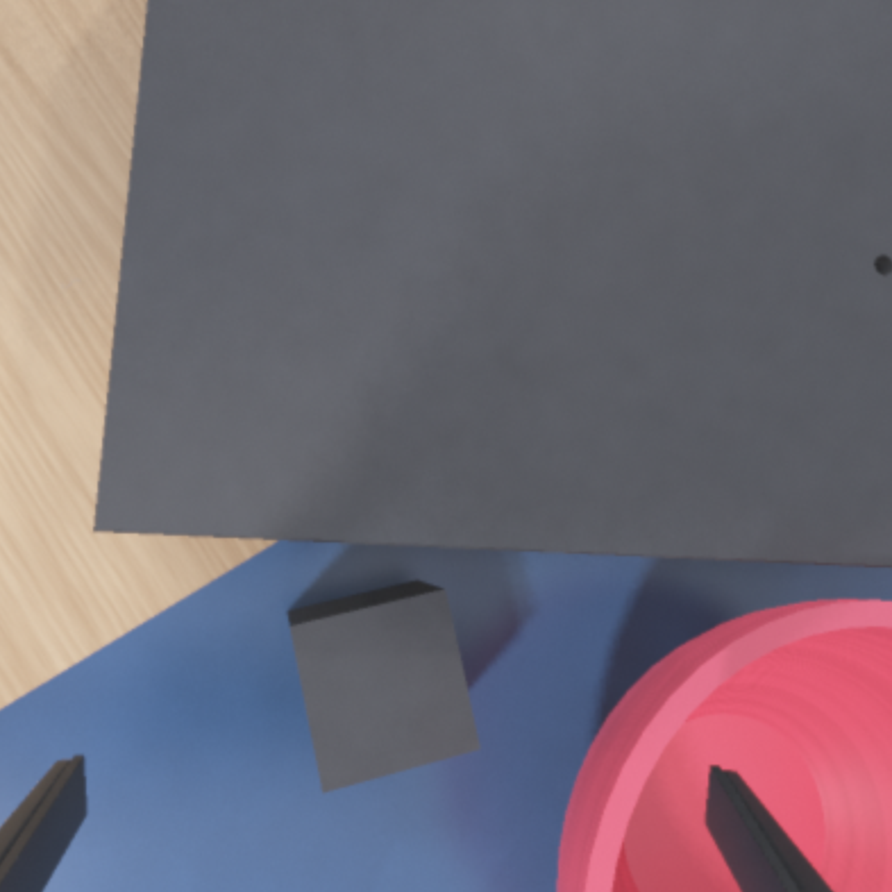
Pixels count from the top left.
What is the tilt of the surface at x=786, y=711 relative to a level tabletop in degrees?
46°
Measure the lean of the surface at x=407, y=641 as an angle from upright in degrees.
90°
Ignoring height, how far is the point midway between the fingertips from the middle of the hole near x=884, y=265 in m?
0.153 meters
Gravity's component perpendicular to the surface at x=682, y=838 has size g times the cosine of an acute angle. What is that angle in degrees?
0°
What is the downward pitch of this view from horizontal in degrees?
77°
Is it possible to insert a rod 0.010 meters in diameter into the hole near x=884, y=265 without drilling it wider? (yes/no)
no
